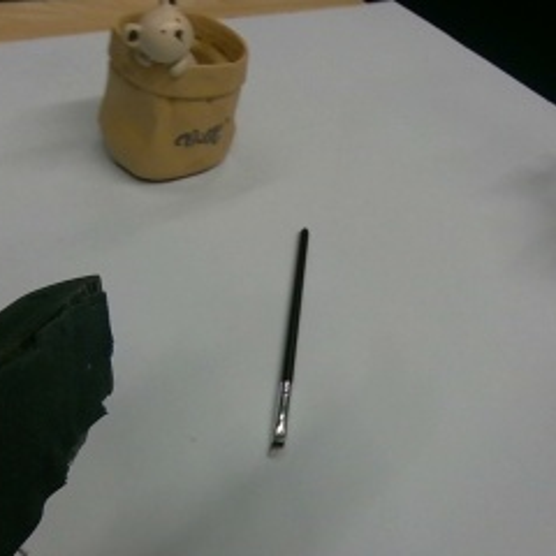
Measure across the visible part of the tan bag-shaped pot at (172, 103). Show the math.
Actual size ≈ 7.3 cm
Edges: (108, 83), (236, 102)
Size in the image = √((236 - 108)² + (102 - 83)²) = 129 px
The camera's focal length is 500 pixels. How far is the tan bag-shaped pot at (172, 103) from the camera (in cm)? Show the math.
Depth = focal length × actual size / size in the image = 500 × 7.3 / 129 = 28.3 cm
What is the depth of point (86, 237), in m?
0.270
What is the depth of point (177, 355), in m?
0.240
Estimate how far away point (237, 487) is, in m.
0.209
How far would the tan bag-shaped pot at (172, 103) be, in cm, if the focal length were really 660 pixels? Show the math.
Depth = focal length × actual size / size in the image = 660 × 7.3 / 129 = 37.3 cm
